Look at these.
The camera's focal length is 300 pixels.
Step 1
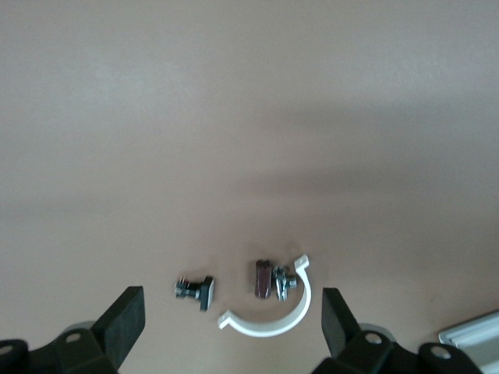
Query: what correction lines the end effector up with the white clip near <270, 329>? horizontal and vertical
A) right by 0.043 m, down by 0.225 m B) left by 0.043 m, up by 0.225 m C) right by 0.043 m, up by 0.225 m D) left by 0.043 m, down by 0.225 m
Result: A) right by 0.043 m, down by 0.225 m
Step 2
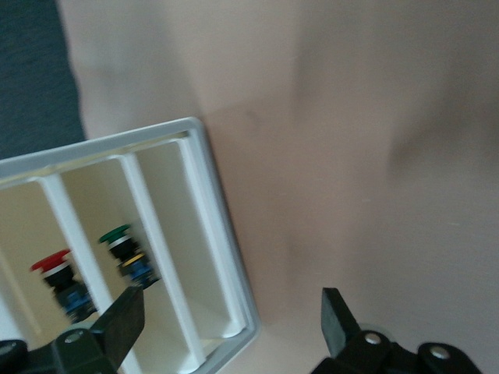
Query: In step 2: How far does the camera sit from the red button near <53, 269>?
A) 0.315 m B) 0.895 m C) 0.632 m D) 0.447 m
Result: A) 0.315 m
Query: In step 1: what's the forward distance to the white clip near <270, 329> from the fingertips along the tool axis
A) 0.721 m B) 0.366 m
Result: B) 0.366 m
